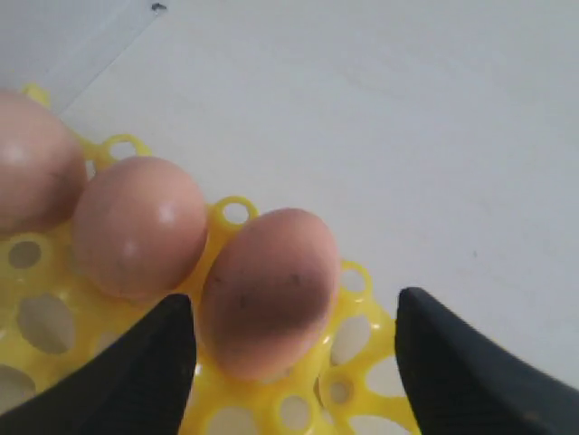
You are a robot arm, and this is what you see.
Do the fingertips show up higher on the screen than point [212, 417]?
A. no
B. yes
B
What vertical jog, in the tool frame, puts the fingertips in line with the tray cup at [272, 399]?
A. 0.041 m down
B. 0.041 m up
A
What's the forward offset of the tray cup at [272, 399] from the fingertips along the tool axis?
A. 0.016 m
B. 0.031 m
A
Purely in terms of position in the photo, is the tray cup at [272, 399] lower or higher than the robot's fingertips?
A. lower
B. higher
A
